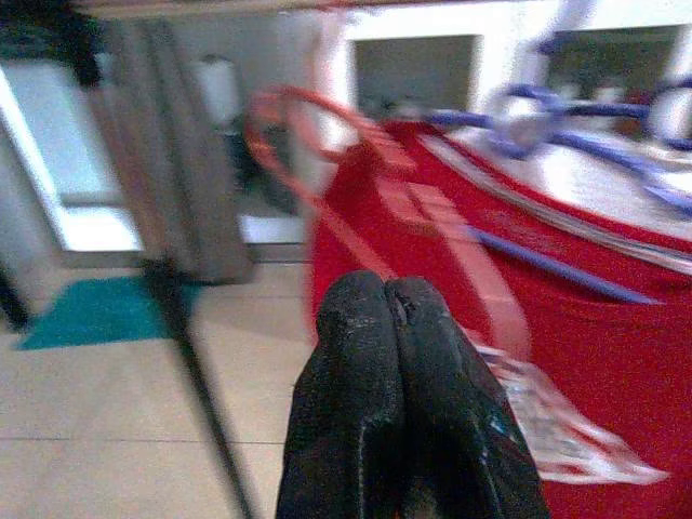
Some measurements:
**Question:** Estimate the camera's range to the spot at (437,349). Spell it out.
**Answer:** Seven centimetres

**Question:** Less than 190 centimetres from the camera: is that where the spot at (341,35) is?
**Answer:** Yes

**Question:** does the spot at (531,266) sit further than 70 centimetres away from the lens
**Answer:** No

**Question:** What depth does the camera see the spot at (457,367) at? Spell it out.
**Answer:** Six centimetres

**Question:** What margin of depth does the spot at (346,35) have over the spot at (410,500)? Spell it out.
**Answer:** Seventy-five centimetres

